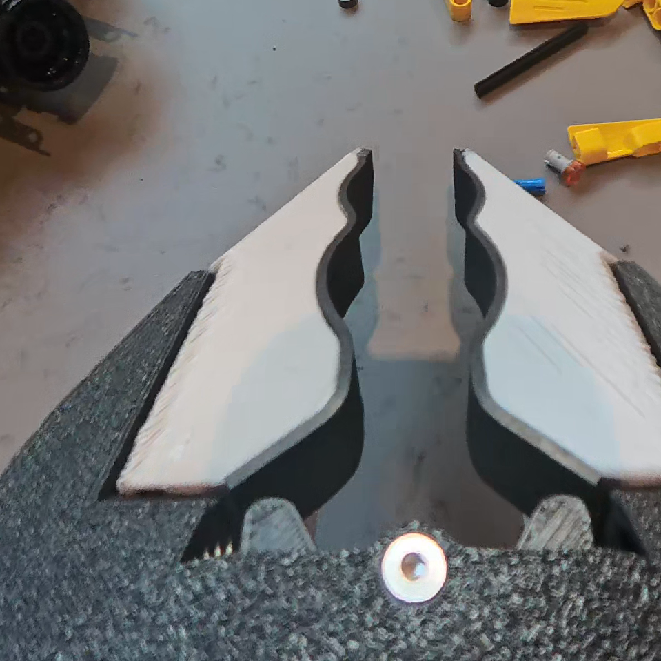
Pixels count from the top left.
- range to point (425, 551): 6 centimeters.
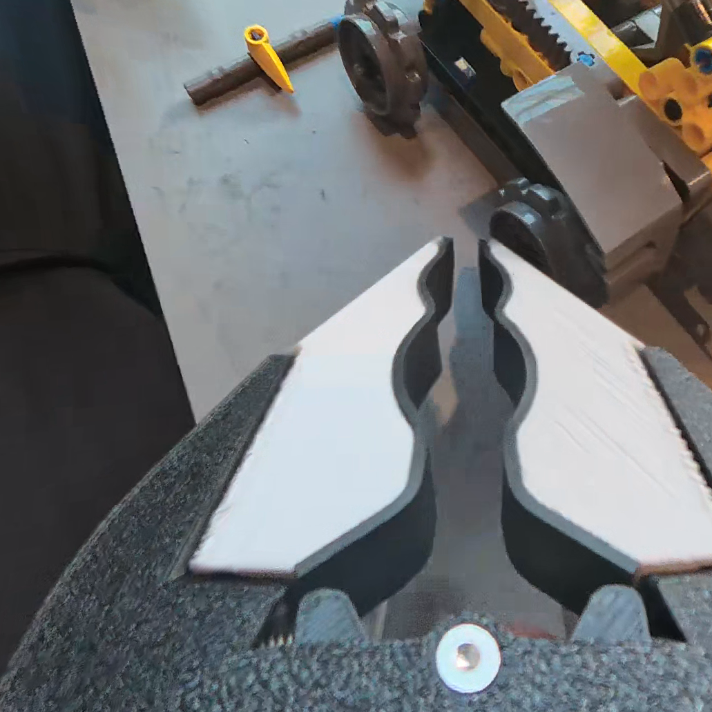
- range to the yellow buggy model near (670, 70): 11 centimeters.
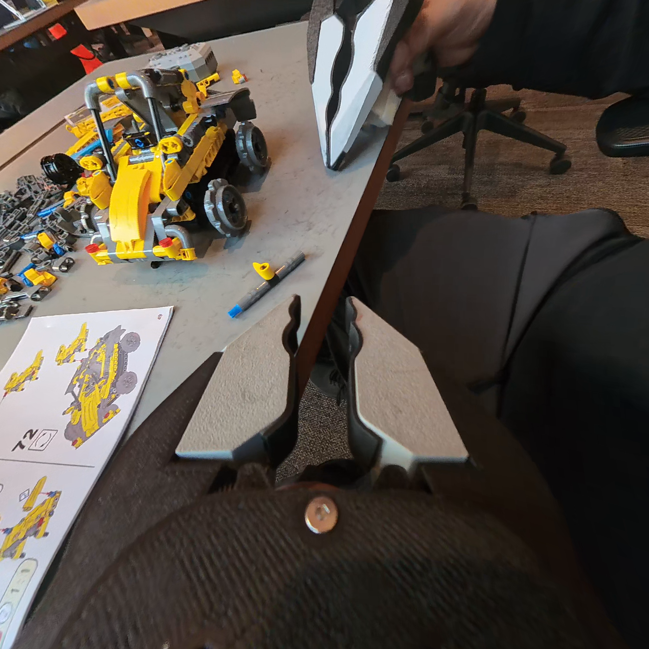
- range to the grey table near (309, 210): 21 centimeters.
